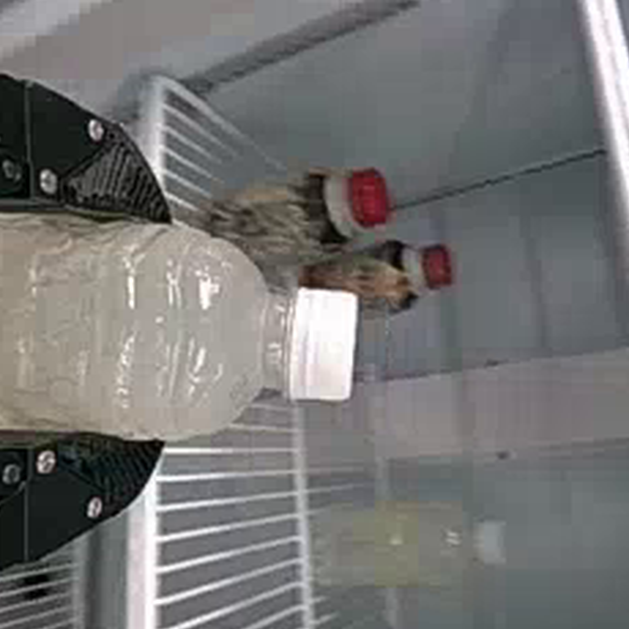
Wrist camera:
will need to grip the white cap at x=321, y=343, how wide is it
Answer in millimetres.
Answer:
17 mm
Between the white cap at x=321, y=343 and the bottle at x=61, y=324, what's the distance? Answer in millimetres.
Answer:
64 mm
The length of the white cap at x=321, y=343 is what? Answer in millimetres.
Answer:
29 mm
